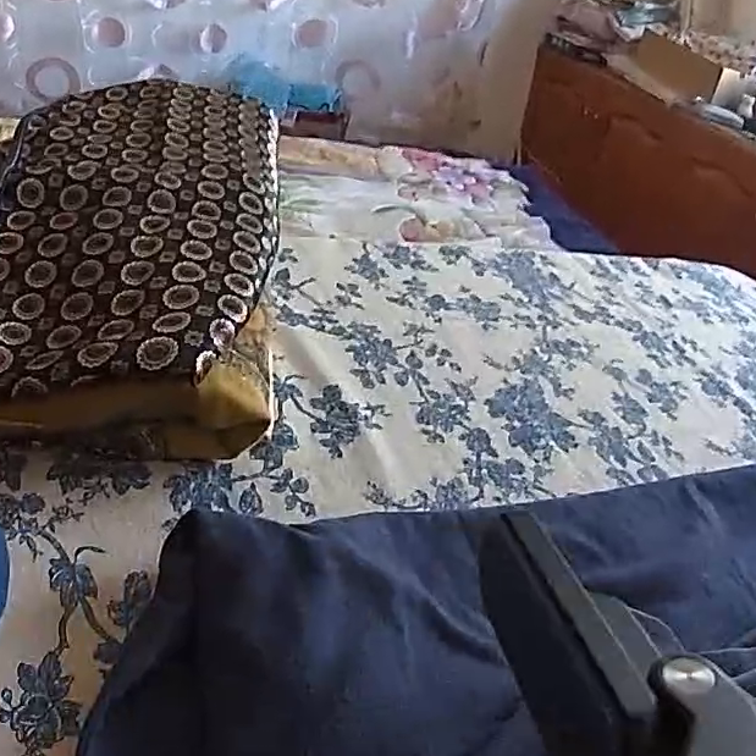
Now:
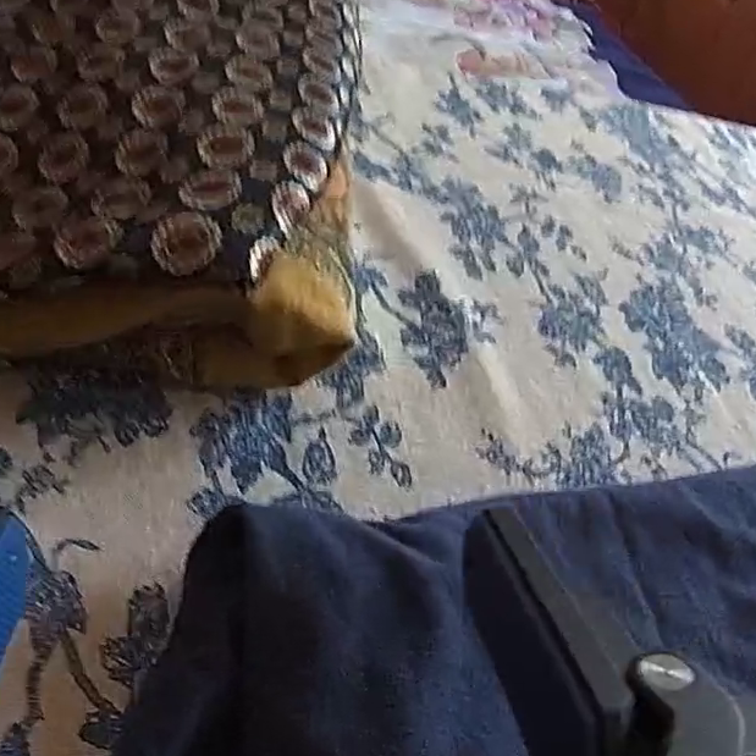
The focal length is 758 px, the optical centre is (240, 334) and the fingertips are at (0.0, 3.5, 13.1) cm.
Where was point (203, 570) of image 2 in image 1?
[171, 552]
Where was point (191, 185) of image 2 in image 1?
[159, 320]
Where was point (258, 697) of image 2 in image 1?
[207, 623]
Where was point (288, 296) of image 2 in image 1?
[222, 388]
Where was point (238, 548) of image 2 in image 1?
[194, 535]
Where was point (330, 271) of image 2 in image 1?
[251, 376]
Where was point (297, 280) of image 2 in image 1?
[228, 378]
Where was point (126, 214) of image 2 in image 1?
[119, 337]
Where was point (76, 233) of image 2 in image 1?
[88, 349]
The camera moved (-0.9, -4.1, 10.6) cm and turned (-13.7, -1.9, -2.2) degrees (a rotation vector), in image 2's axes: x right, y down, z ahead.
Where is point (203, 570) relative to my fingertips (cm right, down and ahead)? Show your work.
Match in image 1: (171, 552)
Lens distortion: small
Corrected for the turn = (171, 552) rotated by (13.7, 1.9, 2.2) degrees = (194, 363)
Parallax in y = 363 - 570 = -207 px
Pixels from centre = 363 - 334 = 29 px
Depth = (focal length * move down - pixels from centre * move ahead) / parallax = (758 * (-4.1) - 29 * 10.6) / (-207) = (-3107.8 - 307.4) / (-207) = -3415.2 / (-207) = 16.5 cm
Right of the camera ~ -0.8 cm
Down from the camera ~ 5.3 cm
From the fingertips = (right, down, depth) - fingertips = (-0.8, 5.3, 16.5) - (0.0, 3.5, 13.1) = (-0.8, 1.8, 3.4) cm
Between the fingers? no
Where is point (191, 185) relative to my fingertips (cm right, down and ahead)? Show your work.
Match in image 1: (159, 320)
Lens distortion: small
Corrected for the turn = (159, 320) rotated by (13.7, 1.9, 2.2) degrees = (186, 132)
Parallax in y = 132 - 185 = -53 px
Pixels from centre = 132 - 334 = -202 px
Depth = (focal length * move down - pixels from centre * move ahead) / parallax = (758 * (-4.1) - (-202) * 10.6) / (-53) = (-3107.8 - (-2141.2)) / (-53) = -966.6 / (-53) = 18.2 cm
Right of the camera = (x - centre x) * depth / focal length = (191 - 240) * 18.2 / 758 = -1.2 cm
Down from the camera = (y - centre y) * depth / focal length = (185 - 334) * 18.2 / 758 = -3.6 cm
From the fingertips = (right, down, depth) - fingertips = (-1.2, -3.6, 18.2) - (0.0, 3.5, 13.1) = (-1.2, -7.1, 5.1) cm
Between the fingers? no
